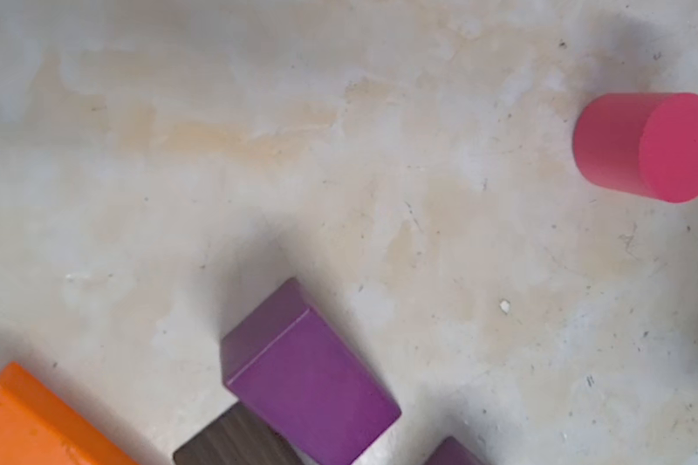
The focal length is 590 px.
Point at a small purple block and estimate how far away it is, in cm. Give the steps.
Position in the image: (294, 370)
Edges: (264, 422), (348, 346)
Span in pixels = √((348 − 264)² + (422 − 346)²) = 113 px
True span ≈ 3.0 cm
Depth = focal length × true span ÷ span in pixels = 590 × 3.0 ÷ 113 = 15.7 cm
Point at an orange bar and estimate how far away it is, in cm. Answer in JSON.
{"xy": [15, 457], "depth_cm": 15.2}
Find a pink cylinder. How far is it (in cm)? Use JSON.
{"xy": [648, 140], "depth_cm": 16.6}
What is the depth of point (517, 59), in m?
0.184
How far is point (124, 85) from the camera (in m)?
0.158
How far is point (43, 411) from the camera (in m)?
0.155
